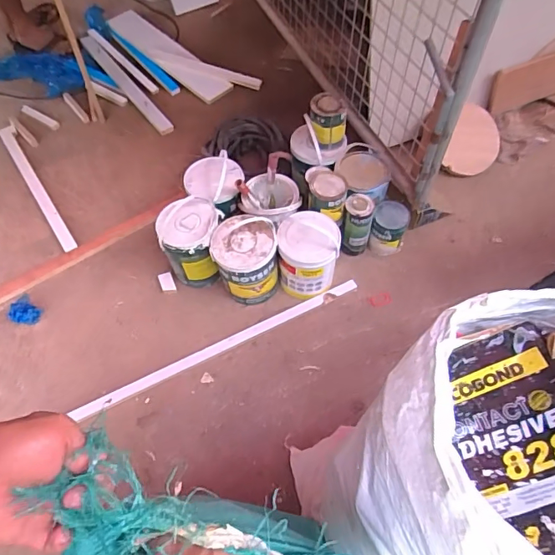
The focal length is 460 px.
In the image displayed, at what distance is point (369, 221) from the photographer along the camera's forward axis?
1.34 metres

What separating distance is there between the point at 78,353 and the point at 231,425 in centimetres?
50.1

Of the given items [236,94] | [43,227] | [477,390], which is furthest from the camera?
[236,94]

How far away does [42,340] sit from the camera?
137.3 cm

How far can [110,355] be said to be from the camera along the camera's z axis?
134.2cm

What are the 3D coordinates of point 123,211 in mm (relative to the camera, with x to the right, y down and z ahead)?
(-553, -235, 1666)

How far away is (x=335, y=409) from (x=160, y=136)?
125.9 centimetres

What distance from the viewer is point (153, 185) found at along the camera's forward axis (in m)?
1.70

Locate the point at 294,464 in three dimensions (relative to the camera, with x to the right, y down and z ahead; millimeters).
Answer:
(42, 457, 1137)

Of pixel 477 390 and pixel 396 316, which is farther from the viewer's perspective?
pixel 396 316

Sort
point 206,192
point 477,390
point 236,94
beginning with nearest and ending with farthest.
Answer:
point 477,390
point 206,192
point 236,94

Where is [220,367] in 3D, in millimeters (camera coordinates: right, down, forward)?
(-160, 252, 1301)

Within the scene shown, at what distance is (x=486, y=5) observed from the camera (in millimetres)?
952

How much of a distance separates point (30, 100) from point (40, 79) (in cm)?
11.1

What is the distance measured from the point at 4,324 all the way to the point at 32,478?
1.25 meters

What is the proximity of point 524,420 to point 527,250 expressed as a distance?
109.6cm

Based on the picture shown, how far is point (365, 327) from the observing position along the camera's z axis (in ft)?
4.45

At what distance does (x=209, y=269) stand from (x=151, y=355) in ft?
0.97

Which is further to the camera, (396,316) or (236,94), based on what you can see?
(236,94)

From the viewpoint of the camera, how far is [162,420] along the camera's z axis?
123.6 centimetres

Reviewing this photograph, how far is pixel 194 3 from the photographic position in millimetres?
2378

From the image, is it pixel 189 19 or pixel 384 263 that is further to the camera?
pixel 189 19

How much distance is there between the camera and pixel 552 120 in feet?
6.04
